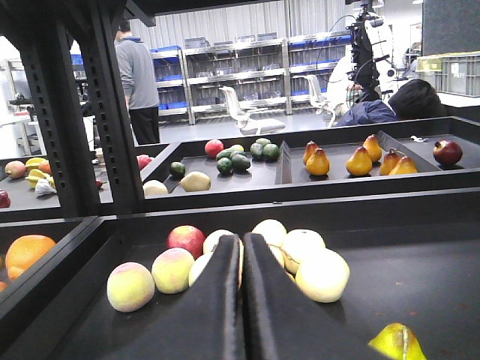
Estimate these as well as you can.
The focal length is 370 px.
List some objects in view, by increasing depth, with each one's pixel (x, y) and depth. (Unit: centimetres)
yellow pear: [397, 341], 38.5 cm
pale yellow fruit: [323, 276], 55.6 cm
pale yellow fruit: [130, 286], 59.9 cm
pale yellow fruit: [170, 270], 63.4 cm
pale yellow fruit: [298, 244], 64.4 cm
pale yellow fruit: [271, 230], 70.0 cm
orange fruit: [25, 251], 71.4 cm
red apple: [190, 238], 72.3 cm
yellow pear: [406, 165], 97.3 cm
yellow pear: [391, 157], 103.2 cm
red apple: [448, 153], 110.9 cm
yellow pear: [360, 163], 113.0 cm
yellow pear: [318, 163], 116.0 cm
yellow pear: [371, 143], 123.1 cm
orange pear: [311, 145], 124.2 cm
red apple: [213, 148], 153.0 cm

